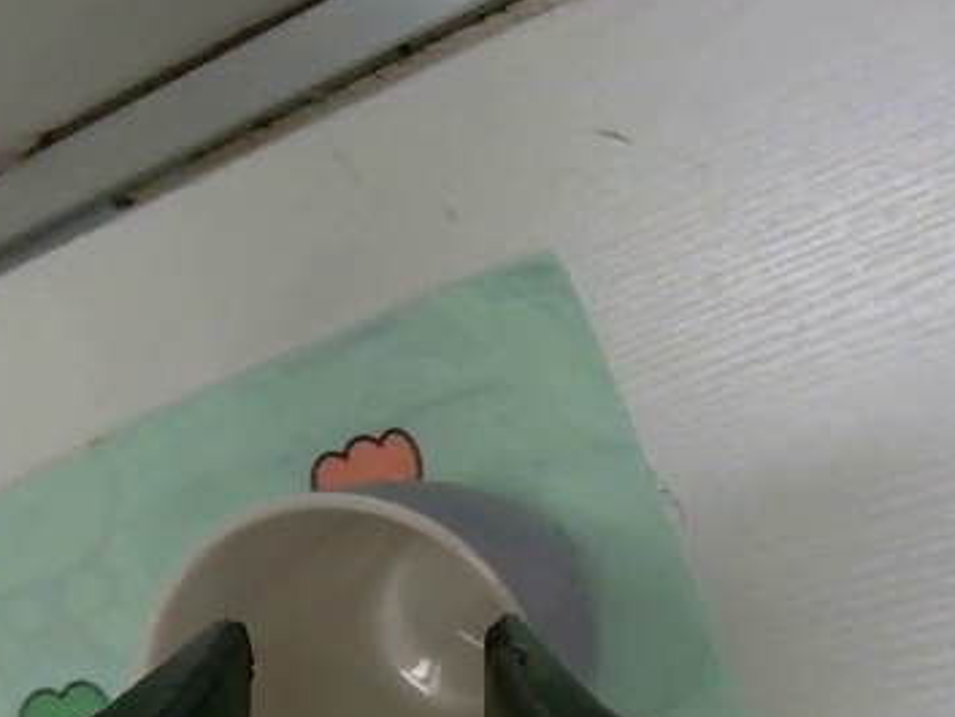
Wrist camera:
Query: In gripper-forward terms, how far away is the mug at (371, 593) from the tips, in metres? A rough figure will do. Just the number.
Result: 0.07
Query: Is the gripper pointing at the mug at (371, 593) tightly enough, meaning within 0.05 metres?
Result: no
